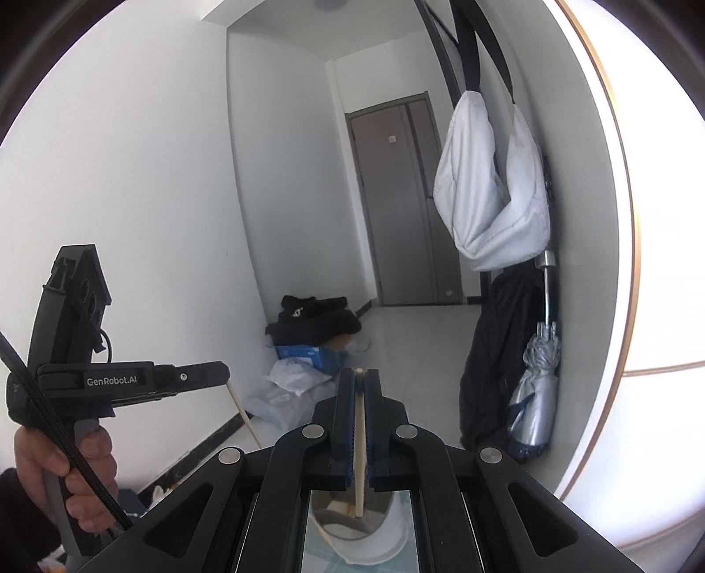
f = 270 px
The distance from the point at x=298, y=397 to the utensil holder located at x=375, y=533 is 41.9 in.
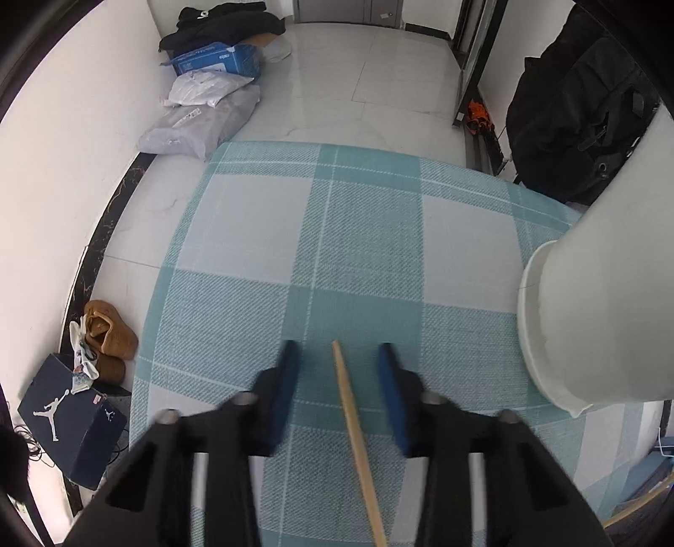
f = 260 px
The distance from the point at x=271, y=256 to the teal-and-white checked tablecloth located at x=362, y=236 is 2.1 in.
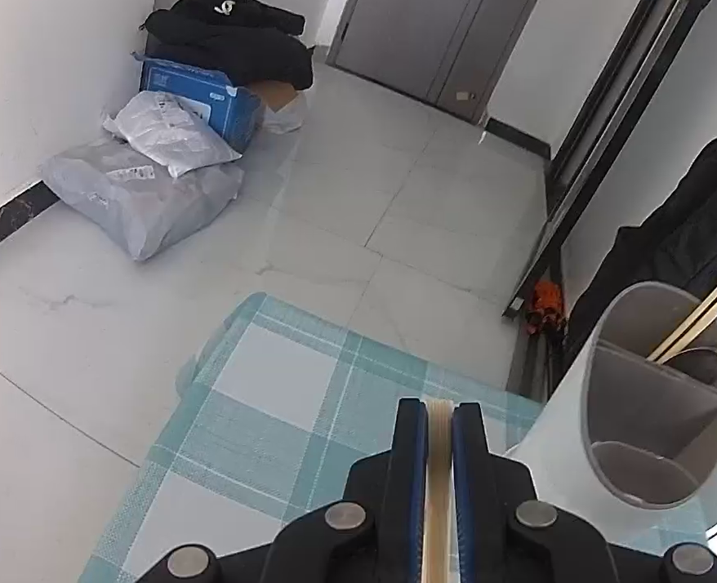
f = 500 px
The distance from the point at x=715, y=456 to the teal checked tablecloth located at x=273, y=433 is 11.0 in.
